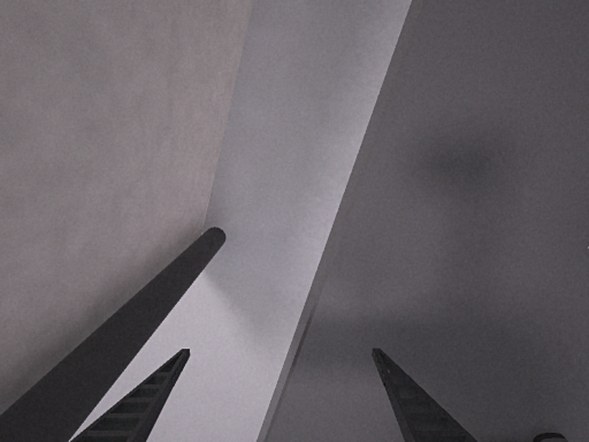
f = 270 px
Input: What is the Euclidean distance between the spot at pixel column 532, row 440 and the spot at pixel column 411, row 343, in inches? Roughly is fine.
Output: 5
Input: Which one is more distant from the lens: the spot at pixel column 196, row 335 or the spot at pixel column 532, row 440?
Output: spot at pixel column 196, row 335
Input: How far is the spot at pixel column 27, row 367 from where the picture was taken, in inches? Roughly is fine.
Output: 16
Input: How far from the camera would you say the spot at pixel column 232, row 281 is, in inches? Roughly is fine.
Output: 48
